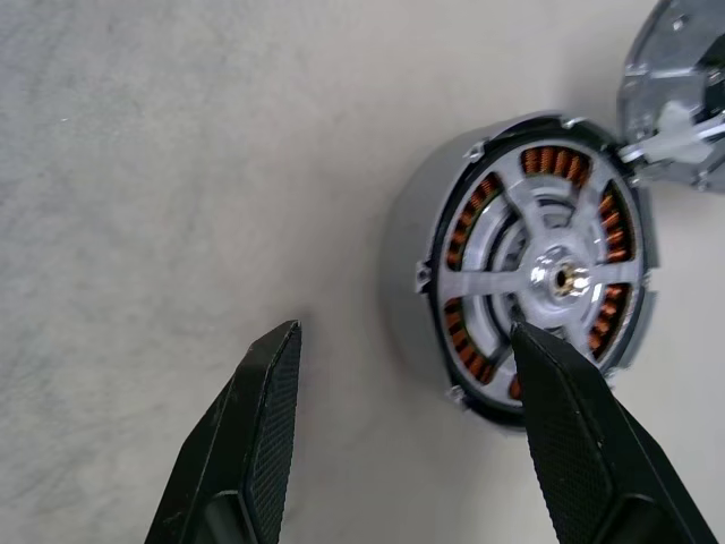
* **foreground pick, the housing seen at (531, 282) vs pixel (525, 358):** pixel (525, 358)
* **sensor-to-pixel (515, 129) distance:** 11.5 centimetres
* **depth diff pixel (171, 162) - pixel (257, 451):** 3.4 centimetres
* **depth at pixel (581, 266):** 12.6 centimetres
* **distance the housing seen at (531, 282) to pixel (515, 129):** 4.0 centimetres
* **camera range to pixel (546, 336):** 9.4 centimetres
